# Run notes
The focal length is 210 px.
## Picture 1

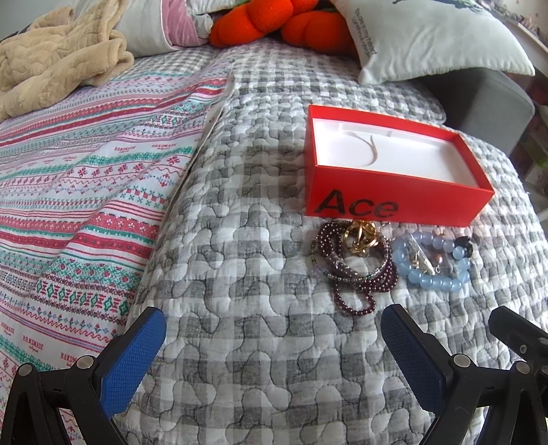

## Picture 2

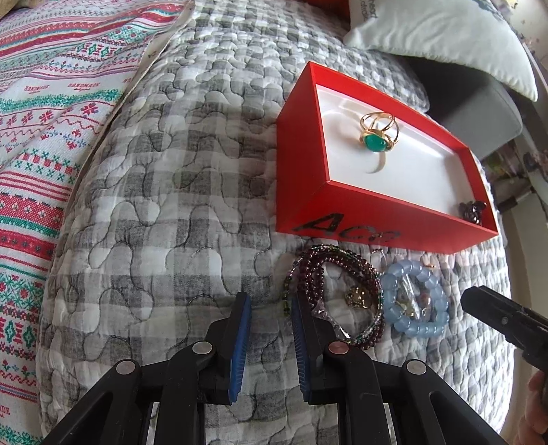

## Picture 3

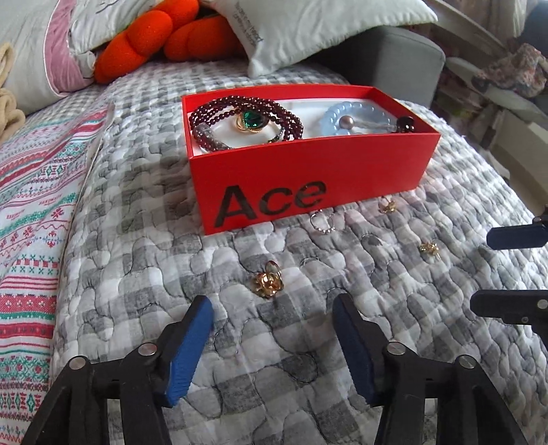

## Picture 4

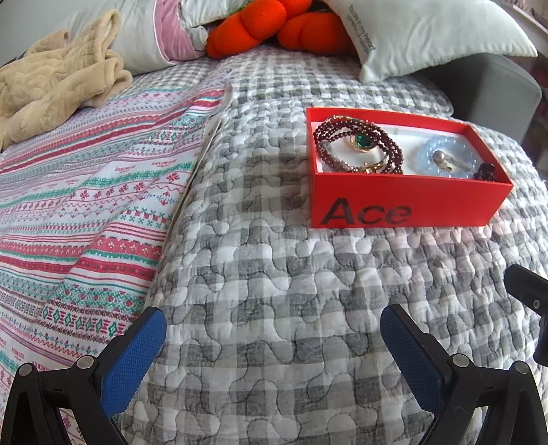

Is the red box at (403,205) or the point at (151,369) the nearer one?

The point at (151,369)

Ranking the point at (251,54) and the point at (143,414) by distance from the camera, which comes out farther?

The point at (251,54)

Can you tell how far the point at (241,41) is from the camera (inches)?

21 inches

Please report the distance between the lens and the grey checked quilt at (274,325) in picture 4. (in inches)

6 inches

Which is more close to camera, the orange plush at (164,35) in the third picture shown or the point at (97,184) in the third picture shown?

The point at (97,184) in the third picture shown

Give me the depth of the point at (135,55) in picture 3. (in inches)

18 inches

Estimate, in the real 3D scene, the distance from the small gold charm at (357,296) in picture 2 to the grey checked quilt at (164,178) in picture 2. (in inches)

5 inches

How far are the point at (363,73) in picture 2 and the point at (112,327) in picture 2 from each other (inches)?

16 inches

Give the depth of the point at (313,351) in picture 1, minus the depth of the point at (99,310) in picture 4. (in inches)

-2 inches

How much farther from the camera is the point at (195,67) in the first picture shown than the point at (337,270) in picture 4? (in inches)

15 inches

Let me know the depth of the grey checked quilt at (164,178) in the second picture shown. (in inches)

5 inches

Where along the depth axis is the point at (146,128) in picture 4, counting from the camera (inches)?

16 inches

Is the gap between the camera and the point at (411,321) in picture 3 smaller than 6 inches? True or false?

True

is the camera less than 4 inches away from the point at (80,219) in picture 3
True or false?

False

